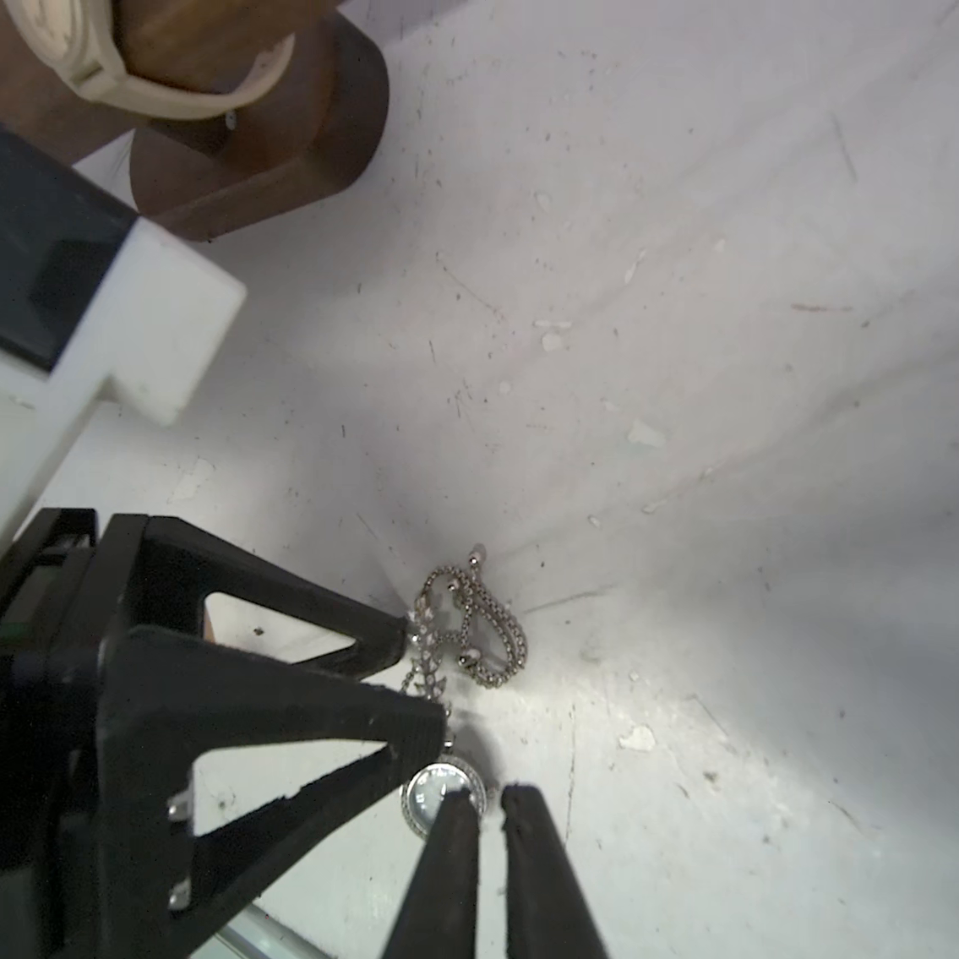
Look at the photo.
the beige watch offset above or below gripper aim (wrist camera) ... up by 0.11 meters
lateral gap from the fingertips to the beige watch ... left by 0.09 meters
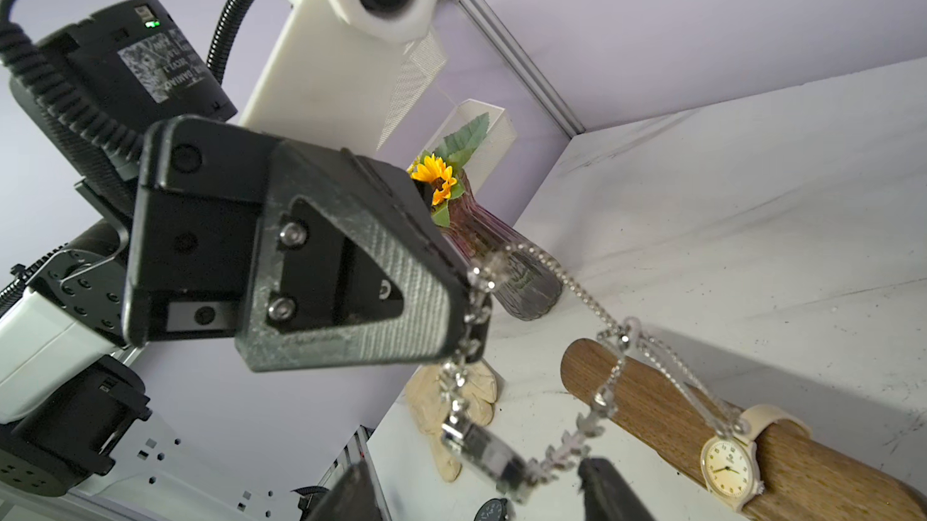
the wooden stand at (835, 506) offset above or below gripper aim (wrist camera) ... down by 0.11 meters
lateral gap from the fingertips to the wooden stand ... right by 0.17 meters
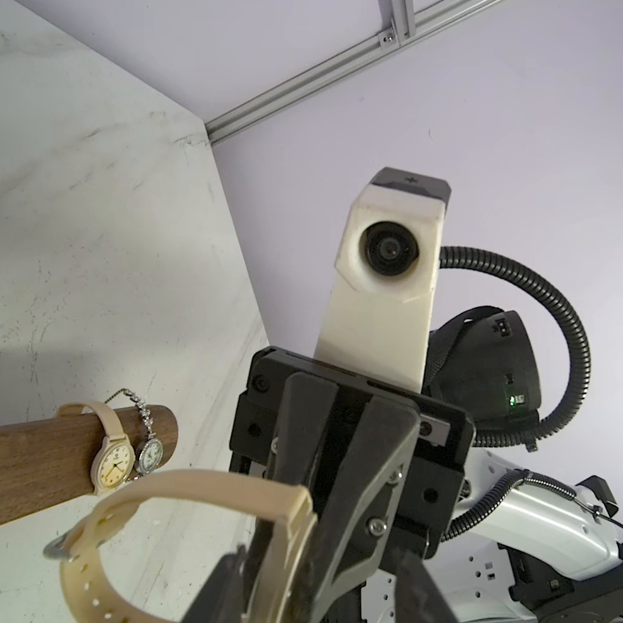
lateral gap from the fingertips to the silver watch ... left by 0.14 meters
